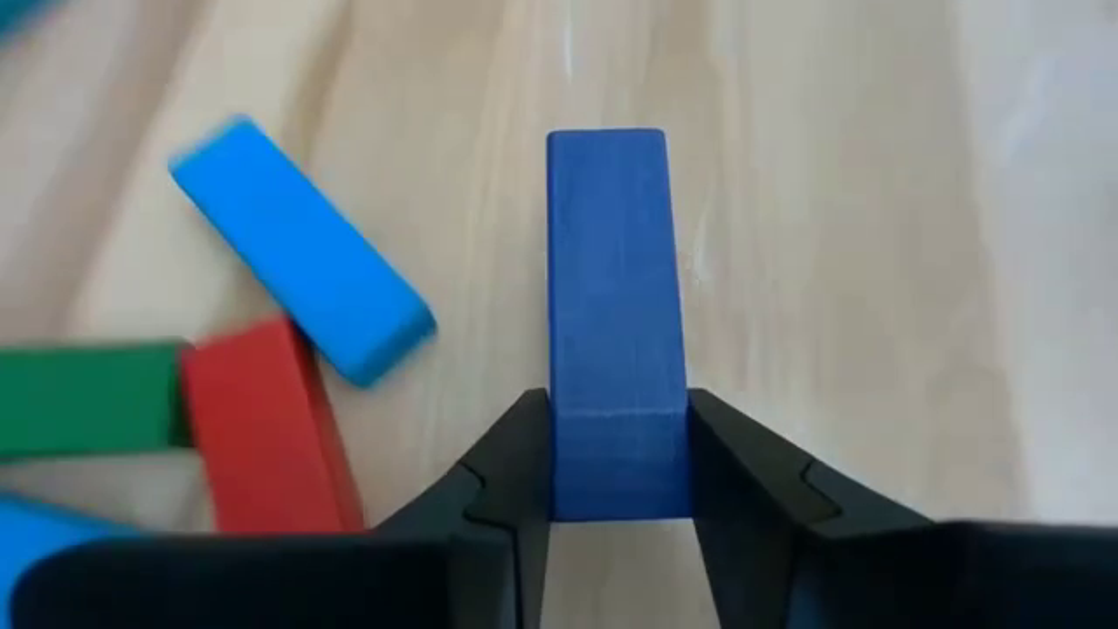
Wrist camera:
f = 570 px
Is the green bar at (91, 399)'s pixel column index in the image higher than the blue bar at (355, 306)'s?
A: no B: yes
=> A
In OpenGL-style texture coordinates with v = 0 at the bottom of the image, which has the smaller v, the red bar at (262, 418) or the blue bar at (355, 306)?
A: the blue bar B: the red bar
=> B
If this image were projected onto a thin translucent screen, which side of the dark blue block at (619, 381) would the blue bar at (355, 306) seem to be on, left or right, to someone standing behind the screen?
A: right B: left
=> A
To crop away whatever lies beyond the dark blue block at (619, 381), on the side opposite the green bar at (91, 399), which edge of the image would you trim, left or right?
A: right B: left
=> A
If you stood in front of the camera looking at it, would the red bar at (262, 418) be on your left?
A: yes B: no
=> B
